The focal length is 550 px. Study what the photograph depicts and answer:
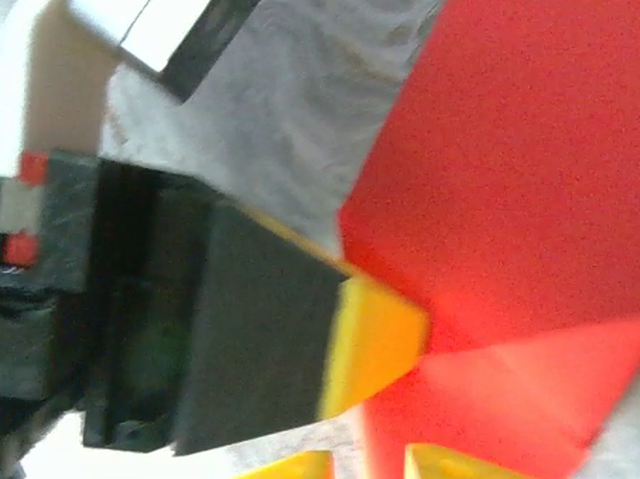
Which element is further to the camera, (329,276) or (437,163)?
(437,163)

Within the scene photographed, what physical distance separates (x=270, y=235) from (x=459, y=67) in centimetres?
7.7

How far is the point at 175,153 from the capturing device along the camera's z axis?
24.1cm

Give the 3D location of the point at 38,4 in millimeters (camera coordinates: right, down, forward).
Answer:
(-56, -46, 116)

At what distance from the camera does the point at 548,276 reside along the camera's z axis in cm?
13.4

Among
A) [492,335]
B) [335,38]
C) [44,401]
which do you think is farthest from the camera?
[335,38]

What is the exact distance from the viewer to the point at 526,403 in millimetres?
135

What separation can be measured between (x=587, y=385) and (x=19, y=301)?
4.79 inches

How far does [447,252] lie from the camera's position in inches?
6.04

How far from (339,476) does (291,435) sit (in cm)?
2.3

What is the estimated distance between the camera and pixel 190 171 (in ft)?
0.77

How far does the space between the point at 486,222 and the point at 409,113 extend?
0.139 ft

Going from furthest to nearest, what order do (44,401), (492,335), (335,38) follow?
(335,38), (492,335), (44,401)

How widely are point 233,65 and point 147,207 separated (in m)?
0.11

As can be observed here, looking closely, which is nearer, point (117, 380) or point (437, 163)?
point (117, 380)

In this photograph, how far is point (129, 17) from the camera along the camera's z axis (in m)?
0.12

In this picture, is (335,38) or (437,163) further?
(335,38)

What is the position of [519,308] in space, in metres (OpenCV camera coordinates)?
(0.052, 0.018, 0.139)

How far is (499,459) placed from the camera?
138 mm

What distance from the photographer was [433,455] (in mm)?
83

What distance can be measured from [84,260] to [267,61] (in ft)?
0.43

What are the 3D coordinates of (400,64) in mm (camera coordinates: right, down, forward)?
(25, -53, 169)

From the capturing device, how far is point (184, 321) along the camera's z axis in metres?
0.13
